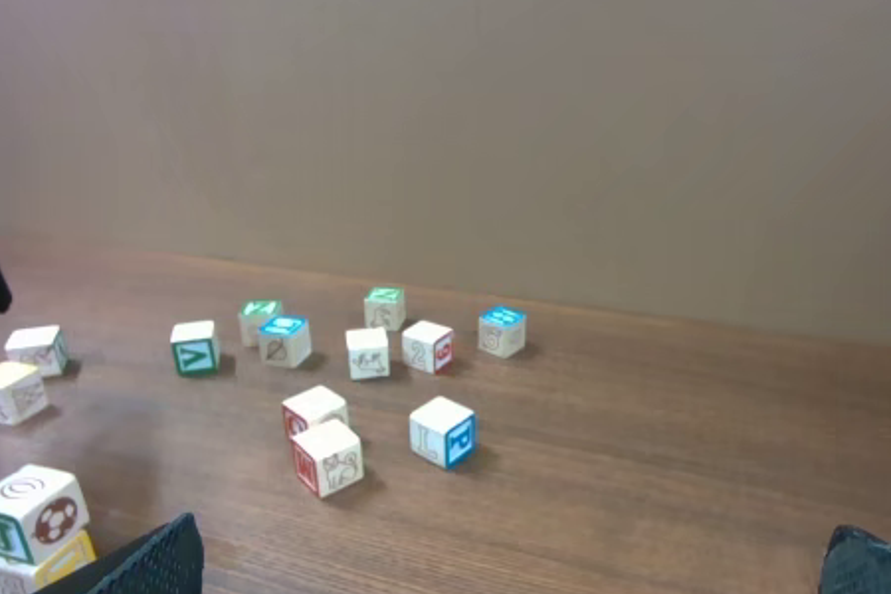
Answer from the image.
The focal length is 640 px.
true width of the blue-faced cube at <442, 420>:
5cm
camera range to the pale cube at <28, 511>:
28cm
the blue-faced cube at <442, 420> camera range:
40cm
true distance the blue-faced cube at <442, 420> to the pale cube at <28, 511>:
21cm
